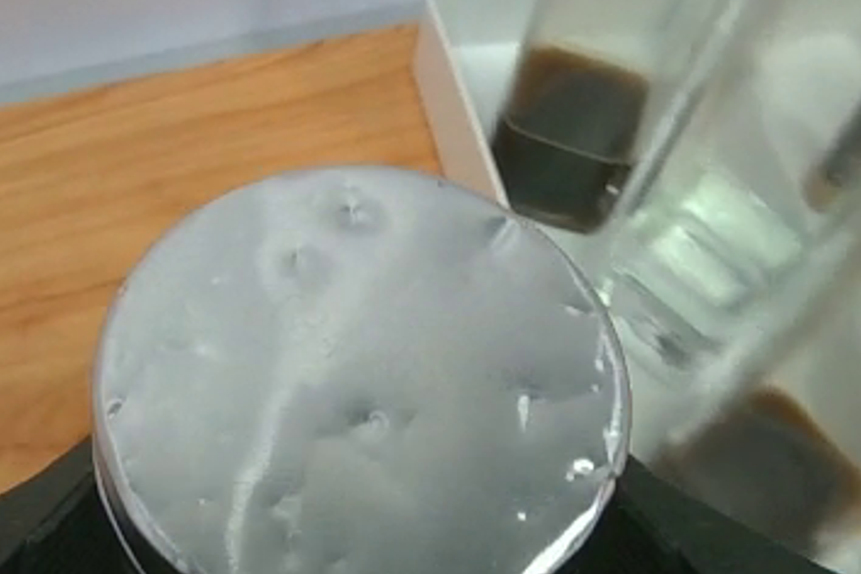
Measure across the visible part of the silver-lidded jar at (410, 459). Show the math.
Actual span ~ 5.2 cm
Edge pixels: (130, 559), (625, 383)
Span in the image = sqrt((625 - 130)**2 + (559 - 383)**2) = 525 px
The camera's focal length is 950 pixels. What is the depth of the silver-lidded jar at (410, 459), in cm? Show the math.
Distance = focal length * actual span / span in the image = 950 * 5.2 / 525 = 9.4 cm
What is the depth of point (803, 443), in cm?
25.0
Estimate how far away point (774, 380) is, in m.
0.25
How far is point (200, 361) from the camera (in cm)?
9.6
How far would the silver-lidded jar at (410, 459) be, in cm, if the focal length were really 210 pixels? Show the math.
Distance = focal length * actual span / span in the image = 210 * 5.2 / 525 = 2.1 cm
